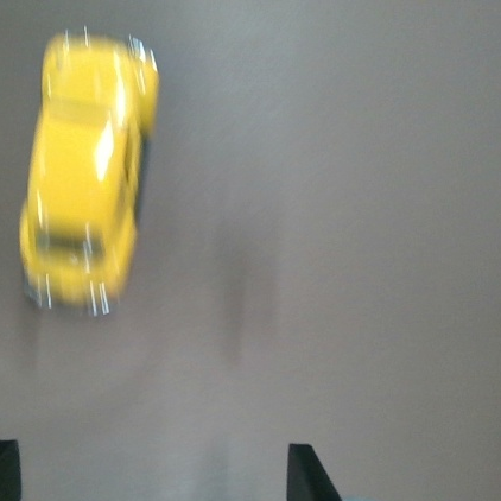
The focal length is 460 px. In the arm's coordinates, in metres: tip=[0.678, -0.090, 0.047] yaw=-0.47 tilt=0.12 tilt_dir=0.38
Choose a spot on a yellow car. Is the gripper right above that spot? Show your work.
Yellow car: pixel (78, 226)
Spot straight below the gripper: (156, 420)
Gap right in the picture ≈ -0.027 m
Gap up in the picture ≈ 0.082 m
Picture right, in the arm's axes = (cos(yaw), sin(yaw)) = (cos(-0.47), sin(-0.47)) = (0.892, -0.453)
Picture up, in the arm's axes = (-sin(yaw), cos(yaw)) = (0.453, 0.892)
Move = gap right × picture right + gap up × picture up = -0.027 × (0.892, -0.453) + 0.082 × (0.453, 0.892) = (0.013, 0.085) m
New position = tip + move = (0.678, -0.090) + (0.013, 0.085) = (0.691, -0.005) m
Length of the move = √(0.013² + 0.085²) = 0.086 m
Lined up (within 0.02 m)? 0.086 ≥ 0.02, so no
